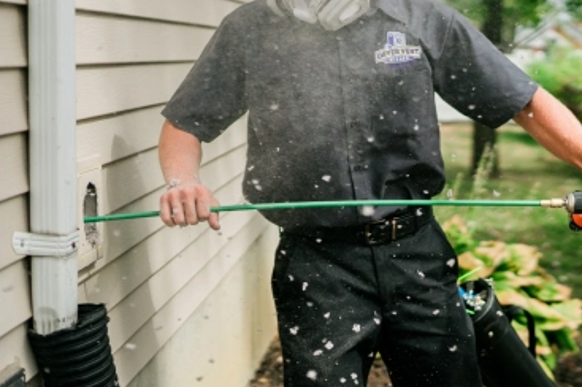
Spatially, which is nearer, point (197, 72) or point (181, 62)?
point (197, 72)

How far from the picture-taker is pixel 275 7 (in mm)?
2519

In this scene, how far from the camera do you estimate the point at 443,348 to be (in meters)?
2.61

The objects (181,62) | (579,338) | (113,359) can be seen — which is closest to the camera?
(113,359)

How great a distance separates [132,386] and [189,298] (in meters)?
0.74

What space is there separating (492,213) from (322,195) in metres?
7.43

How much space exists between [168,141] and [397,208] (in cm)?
72

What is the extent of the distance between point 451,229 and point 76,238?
3.48 meters

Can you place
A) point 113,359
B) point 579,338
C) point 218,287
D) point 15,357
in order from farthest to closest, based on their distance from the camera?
point 579,338 → point 218,287 → point 113,359 → point 15,357

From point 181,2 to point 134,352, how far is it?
1.37m

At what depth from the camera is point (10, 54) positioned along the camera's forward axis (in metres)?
1.87

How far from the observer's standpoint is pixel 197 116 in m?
2.61

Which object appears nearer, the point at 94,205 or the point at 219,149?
the point at 94,205

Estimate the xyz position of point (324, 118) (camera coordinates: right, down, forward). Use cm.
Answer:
(10, -22, 254)

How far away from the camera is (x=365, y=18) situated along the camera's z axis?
2585mm

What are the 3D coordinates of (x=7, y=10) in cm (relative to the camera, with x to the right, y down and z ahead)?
(-61, -39, 186)

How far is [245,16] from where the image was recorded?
2610 mm

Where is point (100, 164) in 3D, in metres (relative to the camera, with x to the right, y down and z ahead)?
(-0.53, -0.08, 2.41)

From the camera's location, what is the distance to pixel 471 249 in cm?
501

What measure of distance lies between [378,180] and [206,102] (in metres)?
0.57

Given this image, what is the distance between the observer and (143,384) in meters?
2.86

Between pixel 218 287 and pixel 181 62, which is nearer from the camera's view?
pixel 181 62

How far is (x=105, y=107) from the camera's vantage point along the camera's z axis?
2454 millimetres
